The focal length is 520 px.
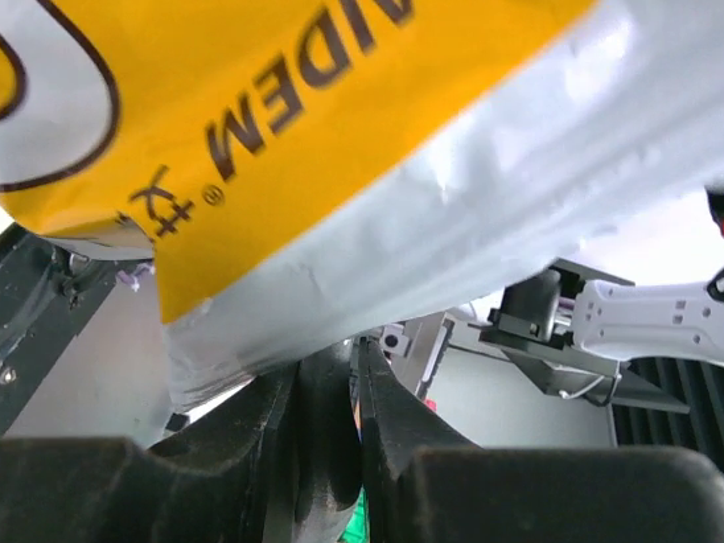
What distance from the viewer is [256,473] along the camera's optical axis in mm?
66

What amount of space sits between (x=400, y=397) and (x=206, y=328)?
45 mm

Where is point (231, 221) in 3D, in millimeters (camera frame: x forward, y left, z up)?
(97, 24, 9)

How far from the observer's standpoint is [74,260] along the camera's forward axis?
390 millimetres

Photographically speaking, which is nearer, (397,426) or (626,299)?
(397,426)

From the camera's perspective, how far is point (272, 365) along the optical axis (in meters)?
0.118

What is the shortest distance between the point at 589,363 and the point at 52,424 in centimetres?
47.4

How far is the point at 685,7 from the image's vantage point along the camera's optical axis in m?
0.067

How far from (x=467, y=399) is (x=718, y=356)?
3.333m

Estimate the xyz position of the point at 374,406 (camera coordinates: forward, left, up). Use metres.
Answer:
(0.094, -0.002, -0.025)

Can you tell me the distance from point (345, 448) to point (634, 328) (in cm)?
33.9

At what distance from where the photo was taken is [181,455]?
0.069 metres

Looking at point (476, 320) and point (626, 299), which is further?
point (476, 320)

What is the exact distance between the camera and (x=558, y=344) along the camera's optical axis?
46.7 cm

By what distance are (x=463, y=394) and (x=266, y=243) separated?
3597 millimetres

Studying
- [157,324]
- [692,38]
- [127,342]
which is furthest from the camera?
[157,324]

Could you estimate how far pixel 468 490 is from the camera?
0.032m

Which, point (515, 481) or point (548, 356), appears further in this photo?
point (548, 356)

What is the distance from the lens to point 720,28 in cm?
6.8

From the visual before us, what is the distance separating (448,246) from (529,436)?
11.995 feet

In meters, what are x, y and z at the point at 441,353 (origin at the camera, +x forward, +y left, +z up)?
(0.732, -0.113, -0.116)

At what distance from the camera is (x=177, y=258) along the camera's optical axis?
0.344ft

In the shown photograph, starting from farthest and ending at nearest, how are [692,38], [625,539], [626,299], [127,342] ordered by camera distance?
[127,342], [626,299], [692,38], [625,539]
